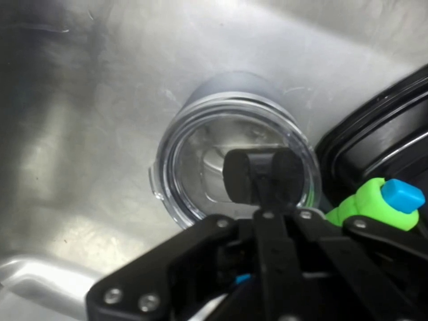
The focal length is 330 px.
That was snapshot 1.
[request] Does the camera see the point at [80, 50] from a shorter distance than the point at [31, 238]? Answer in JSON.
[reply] {"value": true}
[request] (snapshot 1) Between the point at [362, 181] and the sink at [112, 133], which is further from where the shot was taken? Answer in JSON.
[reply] {"value": "sink at [112, 133]"}
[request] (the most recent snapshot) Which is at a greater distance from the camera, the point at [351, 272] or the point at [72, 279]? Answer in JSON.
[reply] {"value": "point at [72, 279]"}
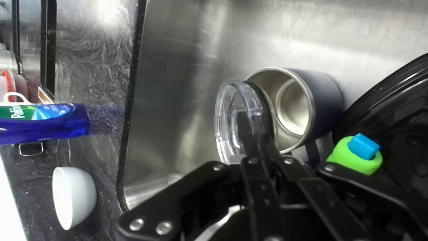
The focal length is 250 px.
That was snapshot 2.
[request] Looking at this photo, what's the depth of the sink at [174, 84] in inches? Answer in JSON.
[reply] {"value_in": 16.7}
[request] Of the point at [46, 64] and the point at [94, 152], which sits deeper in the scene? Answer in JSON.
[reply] {"value": "point at [46, 64]"}
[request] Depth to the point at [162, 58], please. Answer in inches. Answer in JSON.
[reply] {"value_in": 15.3}
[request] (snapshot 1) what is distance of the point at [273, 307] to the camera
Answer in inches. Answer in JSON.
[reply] {"value_in": 2.8}
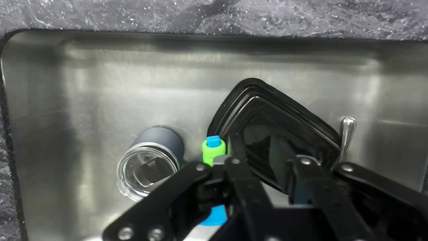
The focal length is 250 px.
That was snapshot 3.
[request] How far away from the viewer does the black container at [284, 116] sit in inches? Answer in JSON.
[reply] {"value_in": 15.3}
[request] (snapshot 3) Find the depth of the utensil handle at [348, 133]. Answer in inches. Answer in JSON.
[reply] {"value_in": 16.7}
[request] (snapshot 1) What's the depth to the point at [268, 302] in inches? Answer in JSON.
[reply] {"value_in": 2.9}
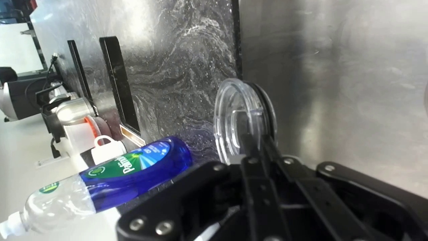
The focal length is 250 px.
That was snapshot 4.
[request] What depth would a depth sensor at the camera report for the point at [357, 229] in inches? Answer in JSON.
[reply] {"value_in": 2.9}
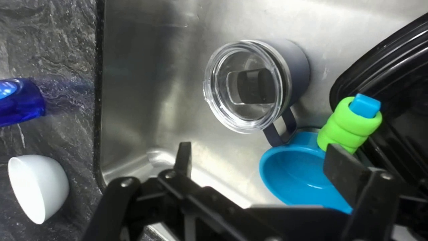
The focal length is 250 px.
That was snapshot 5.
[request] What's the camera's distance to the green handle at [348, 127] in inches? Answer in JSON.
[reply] {"value_in": 8.8}
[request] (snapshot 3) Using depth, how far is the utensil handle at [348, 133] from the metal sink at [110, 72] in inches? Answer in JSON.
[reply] {"value_in": 16.6}
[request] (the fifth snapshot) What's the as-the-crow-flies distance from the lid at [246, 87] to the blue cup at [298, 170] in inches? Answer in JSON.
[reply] {"value_in": 6.6}
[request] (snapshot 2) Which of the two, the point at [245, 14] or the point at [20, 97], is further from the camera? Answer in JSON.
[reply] {"value": "point at [20, 97]"}
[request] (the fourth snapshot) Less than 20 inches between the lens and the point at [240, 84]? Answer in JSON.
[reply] {"value": true}
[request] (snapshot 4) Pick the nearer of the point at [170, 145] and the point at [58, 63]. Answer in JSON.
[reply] {"value": "point at [170, 145]"}
